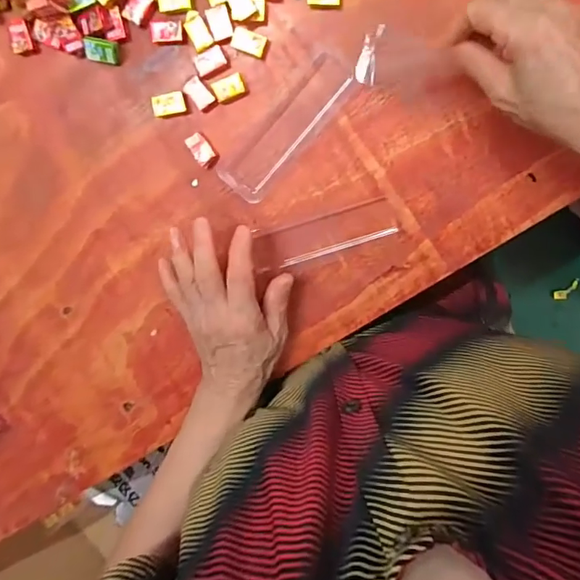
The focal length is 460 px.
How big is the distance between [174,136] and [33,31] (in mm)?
137

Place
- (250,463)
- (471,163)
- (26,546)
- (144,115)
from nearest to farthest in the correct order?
(250,463), (471,163), (144,115), (26,546)

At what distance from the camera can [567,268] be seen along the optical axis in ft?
3.215

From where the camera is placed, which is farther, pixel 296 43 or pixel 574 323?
pixel 574 323

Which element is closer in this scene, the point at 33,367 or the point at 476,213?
the point at 476,213

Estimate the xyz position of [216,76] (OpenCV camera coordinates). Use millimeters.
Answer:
(-59, -174, 355)

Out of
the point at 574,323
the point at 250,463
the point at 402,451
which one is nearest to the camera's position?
the point at 402,451

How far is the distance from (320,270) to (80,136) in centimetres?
23.2

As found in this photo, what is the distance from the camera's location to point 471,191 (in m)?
0.349

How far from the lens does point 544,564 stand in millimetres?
185

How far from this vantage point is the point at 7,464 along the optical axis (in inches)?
19.17

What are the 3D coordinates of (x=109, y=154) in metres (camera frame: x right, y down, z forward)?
(-0.153, -0.118, 0.396)

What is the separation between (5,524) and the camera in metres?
0.507

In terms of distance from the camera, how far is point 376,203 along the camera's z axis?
0.369m

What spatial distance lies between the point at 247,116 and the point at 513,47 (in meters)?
0.210

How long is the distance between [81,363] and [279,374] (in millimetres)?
182

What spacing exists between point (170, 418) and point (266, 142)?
265 mm

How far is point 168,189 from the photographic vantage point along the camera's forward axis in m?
0.395

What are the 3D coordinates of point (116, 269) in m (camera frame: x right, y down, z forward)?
(-0.149, -0.022, 0.421)

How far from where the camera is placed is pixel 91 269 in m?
0.426

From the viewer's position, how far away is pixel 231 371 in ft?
1.257

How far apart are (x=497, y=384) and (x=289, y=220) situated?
20.1 centimetres

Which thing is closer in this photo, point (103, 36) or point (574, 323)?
point (103, 36)
